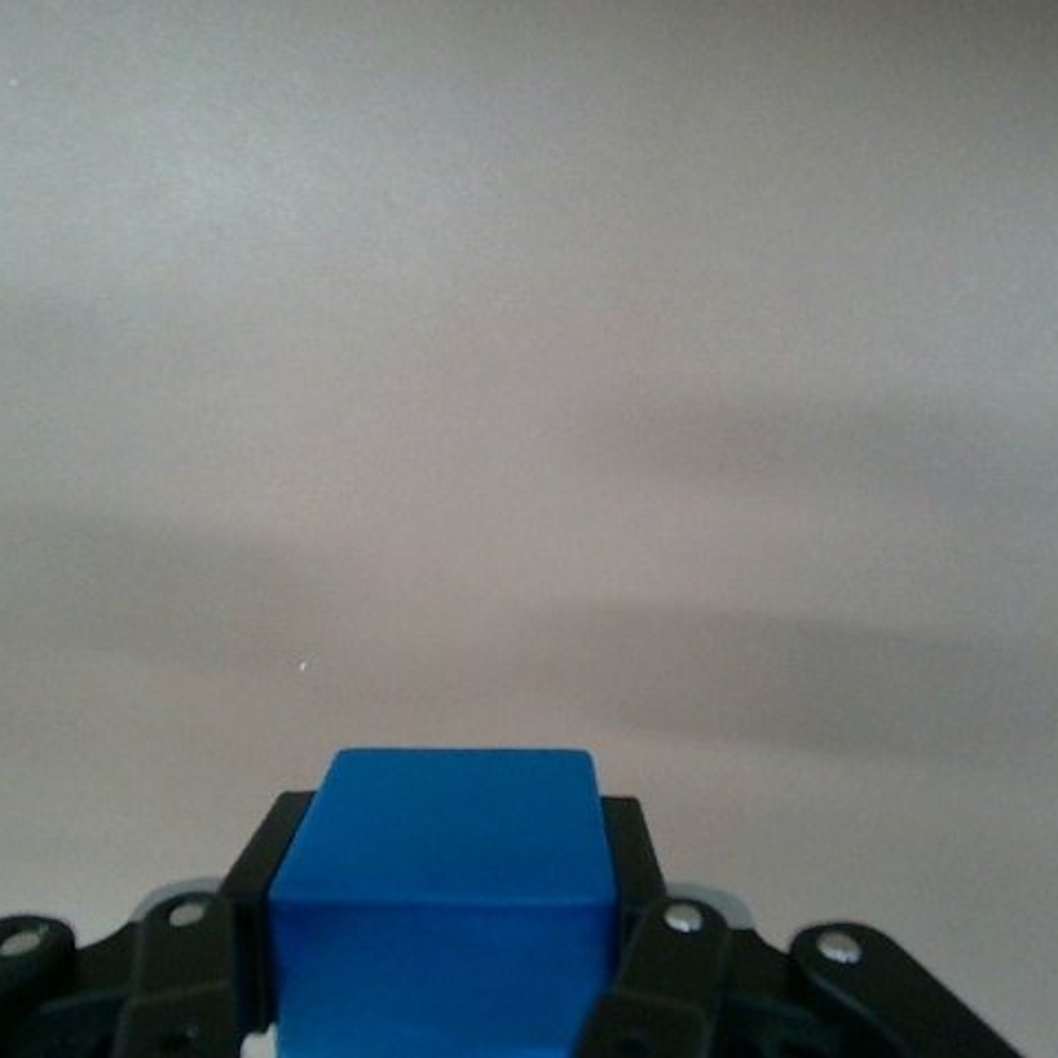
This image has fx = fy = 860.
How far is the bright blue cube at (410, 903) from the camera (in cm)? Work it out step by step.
True size ≈ 4.8 cm
Opposite edges: (270, 903), (616, 903)
Size in the image = 616 - 270 = 346 px
Depth = focal length · true size / size in the image = 860 · 4.8 / 346 = 11.9 cm
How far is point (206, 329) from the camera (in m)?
0.33
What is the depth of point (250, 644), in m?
0.37
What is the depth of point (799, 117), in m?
0.30
